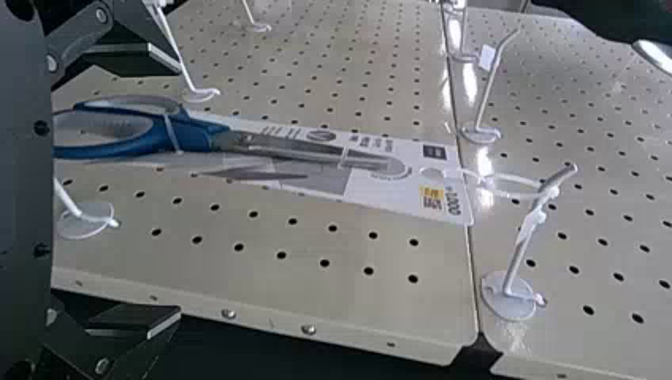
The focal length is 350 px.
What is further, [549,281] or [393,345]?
[549,281]

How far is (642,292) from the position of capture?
22.4cm

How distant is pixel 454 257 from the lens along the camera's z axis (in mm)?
233

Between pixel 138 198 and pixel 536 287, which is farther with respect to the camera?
pixel 138 198

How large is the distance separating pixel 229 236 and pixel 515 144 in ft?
0.886

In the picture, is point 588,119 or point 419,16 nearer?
point 588,119

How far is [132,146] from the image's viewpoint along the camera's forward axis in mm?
156

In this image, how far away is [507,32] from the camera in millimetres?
528

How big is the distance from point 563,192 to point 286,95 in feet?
0.893

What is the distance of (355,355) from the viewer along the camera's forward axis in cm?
22.0

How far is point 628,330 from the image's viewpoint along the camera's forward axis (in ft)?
0.672

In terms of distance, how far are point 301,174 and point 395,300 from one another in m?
0.108

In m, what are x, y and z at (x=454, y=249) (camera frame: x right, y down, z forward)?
(0.078, 0.042, 0.237)

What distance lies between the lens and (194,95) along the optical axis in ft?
1.126

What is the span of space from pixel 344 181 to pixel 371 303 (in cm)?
9.5

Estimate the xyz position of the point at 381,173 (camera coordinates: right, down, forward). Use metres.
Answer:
(0.018, -0.007, 0.160)

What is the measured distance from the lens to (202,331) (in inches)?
8.85

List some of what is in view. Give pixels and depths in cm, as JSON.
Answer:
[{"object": "card", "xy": [373, 187], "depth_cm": 14.8}, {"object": "scissors", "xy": [126, 136], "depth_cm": 16.1}, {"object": "pegboard", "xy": [316, 265], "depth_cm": 22.3}]
